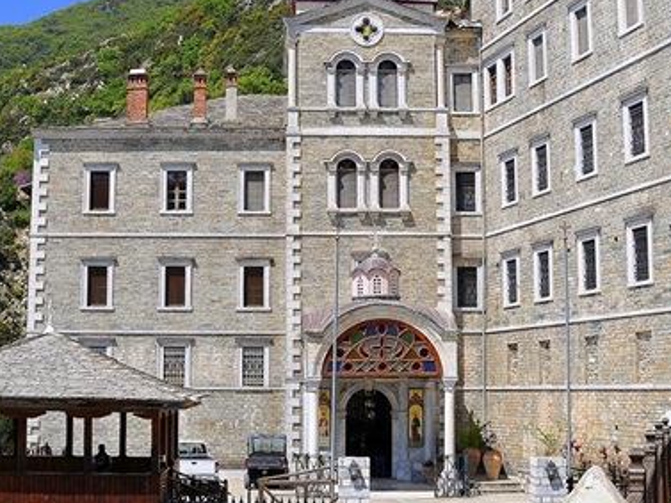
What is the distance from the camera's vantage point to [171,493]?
1979 centimetres

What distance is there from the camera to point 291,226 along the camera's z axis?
111 ft

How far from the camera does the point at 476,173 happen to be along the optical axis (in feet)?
115

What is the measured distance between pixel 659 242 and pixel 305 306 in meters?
11.3

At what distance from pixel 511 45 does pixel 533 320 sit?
8.81 metres

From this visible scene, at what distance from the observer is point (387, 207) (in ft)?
113

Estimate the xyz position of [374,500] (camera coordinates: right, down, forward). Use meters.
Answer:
(1.02, 6.51, 27.82)

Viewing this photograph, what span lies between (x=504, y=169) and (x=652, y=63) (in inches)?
298

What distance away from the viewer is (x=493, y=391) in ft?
111

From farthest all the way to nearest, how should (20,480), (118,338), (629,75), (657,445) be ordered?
(118,338), (629,75), (20,480), (657,445)

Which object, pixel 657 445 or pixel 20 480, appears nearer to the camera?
pixel 657 445

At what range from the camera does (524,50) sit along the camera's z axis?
3343cm

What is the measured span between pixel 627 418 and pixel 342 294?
983cm

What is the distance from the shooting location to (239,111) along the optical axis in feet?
123

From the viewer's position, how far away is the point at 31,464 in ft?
73.6

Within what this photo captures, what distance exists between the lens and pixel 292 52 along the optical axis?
34.7 m

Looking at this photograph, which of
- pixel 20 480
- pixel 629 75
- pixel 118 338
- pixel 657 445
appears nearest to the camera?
pixel 657 445

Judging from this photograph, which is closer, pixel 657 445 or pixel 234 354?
pixel 657 445

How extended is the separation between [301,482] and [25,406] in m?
5.21

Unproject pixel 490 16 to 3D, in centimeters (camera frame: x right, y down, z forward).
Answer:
(511, -779, 3575)

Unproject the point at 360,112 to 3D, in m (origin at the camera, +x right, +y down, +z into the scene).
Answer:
(0.79, -4.48, 34.47)

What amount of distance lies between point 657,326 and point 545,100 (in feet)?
27.7
